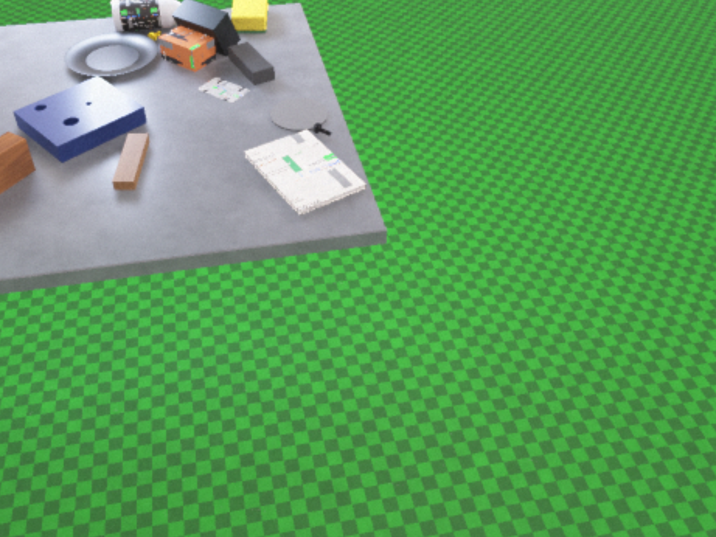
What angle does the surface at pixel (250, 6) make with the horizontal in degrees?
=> 0°
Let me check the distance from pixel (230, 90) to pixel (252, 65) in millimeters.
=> 66 millimeters
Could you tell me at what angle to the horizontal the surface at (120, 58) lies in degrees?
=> 1°
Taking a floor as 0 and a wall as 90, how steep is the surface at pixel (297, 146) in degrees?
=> 0°
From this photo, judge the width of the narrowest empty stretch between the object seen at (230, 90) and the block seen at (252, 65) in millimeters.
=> 17 millimeters
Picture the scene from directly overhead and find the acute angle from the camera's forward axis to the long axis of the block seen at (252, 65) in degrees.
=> 34°
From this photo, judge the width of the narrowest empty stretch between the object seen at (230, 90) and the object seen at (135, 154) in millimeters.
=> 174 millimeters
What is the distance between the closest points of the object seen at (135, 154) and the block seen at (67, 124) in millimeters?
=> 28 millimeters
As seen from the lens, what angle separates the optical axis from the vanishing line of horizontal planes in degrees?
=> 45°
